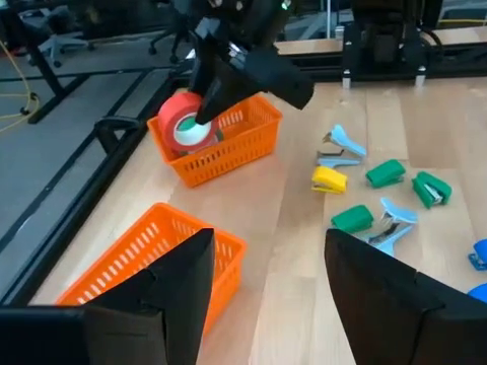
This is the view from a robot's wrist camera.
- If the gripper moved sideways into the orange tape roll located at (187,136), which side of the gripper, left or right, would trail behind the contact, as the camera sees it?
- Right.
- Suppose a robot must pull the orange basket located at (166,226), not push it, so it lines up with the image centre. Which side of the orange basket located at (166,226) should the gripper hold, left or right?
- Right.
